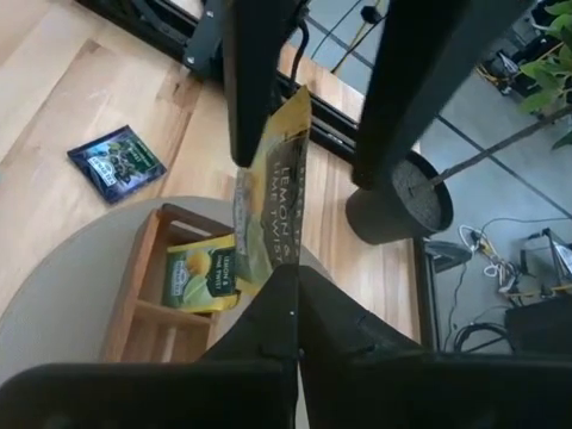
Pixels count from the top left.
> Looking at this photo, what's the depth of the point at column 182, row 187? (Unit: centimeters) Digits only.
41.1
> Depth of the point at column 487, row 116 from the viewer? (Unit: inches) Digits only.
145.8
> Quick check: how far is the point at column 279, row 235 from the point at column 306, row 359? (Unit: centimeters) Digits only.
4.7
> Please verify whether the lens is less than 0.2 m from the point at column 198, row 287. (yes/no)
No
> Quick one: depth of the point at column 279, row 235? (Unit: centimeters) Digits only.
12.4
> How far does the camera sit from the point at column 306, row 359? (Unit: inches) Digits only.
3.3
